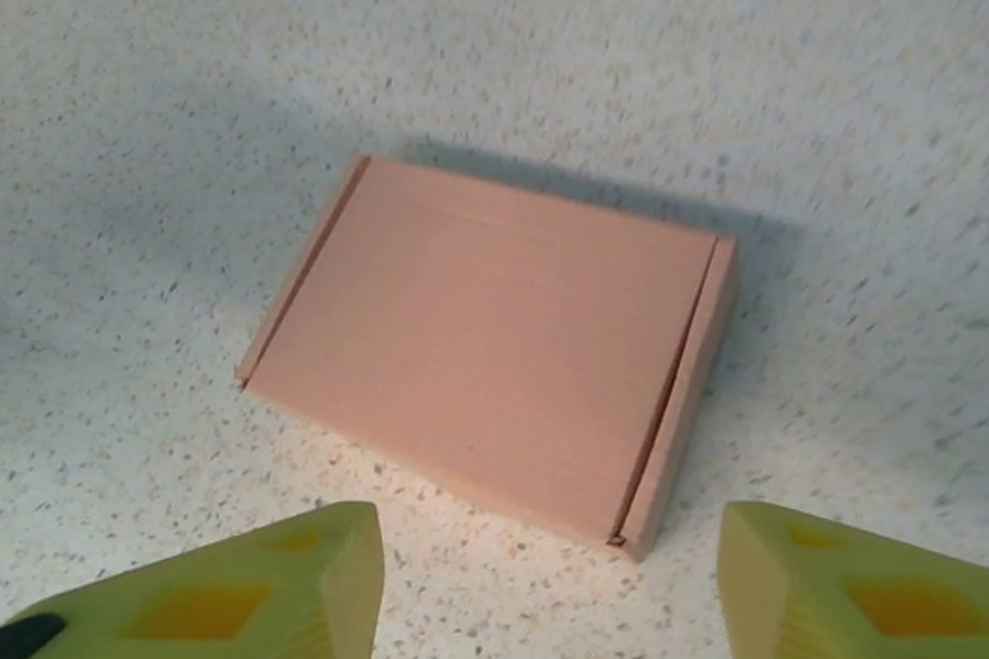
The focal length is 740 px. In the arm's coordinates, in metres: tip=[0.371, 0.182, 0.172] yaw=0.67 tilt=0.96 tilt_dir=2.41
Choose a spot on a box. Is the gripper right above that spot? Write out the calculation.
Box: pixel (512, 341)
Where the gripper would land: (671, 604)
Error right in the image: about -0.041 m
Error up in the image: about 0.077 m
Image right, in the arm's axes = (cos(yaw), sin(yaw)) = (cos(0.67), sin(0.67)) = (0.784, 0.621)
Image up, in the arm's axes = (-sin(yaw), cos(yaw)) = (-0.621, 0.784)
Move = error right * image right + error up * image up = -0.041 * (0.784, 0.621) + 0.077 * (-0.621, 0.784) = (-0.080, 0.035) m
Goal = tip + move = (0.371, 0.182) + (-0.080, 0.035) = (0.291, 0.217) m
Length of the move = sqrt((-0.080)^2 + 0.035^2) = 0.087 m
Lined up (within 0.02 m)? 0.087 >= 0.02, so no
